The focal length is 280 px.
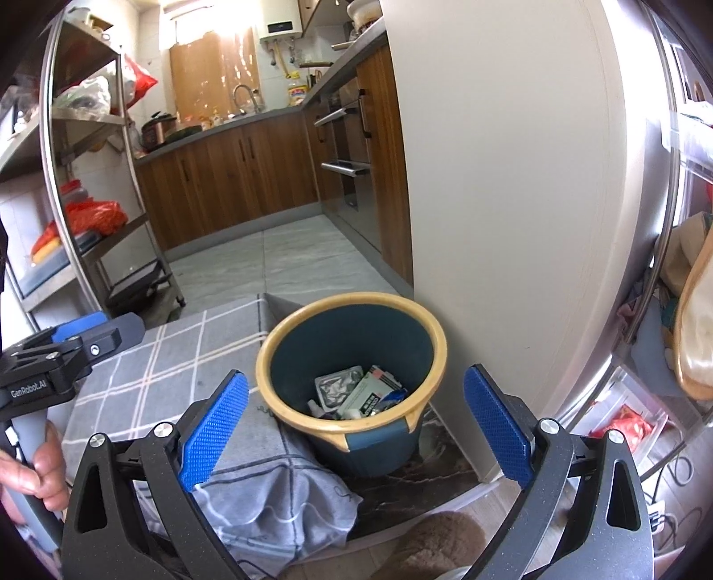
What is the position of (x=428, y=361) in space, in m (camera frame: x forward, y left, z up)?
(0.375, -0.102, -0.093)

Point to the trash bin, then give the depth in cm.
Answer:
(428, 333), 37.8 cm

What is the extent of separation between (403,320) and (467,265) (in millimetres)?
156

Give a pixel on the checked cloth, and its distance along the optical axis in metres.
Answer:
(178, 357), 0.440 metres

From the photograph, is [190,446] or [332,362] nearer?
[190,446]

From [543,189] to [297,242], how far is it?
1403mm

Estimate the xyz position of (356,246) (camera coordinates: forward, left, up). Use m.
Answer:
(1.266, 0.003, 0.229)

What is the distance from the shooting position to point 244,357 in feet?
1.369

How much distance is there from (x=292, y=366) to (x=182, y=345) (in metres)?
0.248

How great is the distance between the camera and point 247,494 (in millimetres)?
254

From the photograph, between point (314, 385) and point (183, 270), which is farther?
point (183, 270)

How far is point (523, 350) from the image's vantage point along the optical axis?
24.6cm

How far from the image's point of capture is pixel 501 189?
0.709 feet

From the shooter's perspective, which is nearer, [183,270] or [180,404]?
[180,404]

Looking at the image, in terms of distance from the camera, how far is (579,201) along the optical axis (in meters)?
0.140

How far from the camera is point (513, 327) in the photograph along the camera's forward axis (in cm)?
25.5

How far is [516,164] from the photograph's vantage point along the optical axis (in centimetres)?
18.7

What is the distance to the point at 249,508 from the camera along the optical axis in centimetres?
26.2

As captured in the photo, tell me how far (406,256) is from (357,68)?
57.4 centimetres
